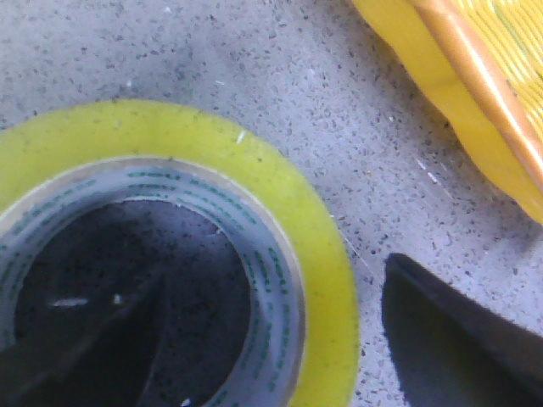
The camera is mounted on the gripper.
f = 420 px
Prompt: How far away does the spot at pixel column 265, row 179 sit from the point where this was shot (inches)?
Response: 5.1 in.

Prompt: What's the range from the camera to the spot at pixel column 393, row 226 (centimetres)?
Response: Close to 17.3 cm.

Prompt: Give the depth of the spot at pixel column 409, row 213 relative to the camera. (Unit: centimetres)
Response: Its depth is about 17.7 cm.

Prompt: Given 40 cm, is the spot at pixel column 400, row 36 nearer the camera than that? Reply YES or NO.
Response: YES.

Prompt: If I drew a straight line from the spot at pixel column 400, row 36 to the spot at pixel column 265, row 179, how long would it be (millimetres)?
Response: Roughly 74 mm.

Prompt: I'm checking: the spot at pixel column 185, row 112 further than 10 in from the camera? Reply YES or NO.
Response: NO.

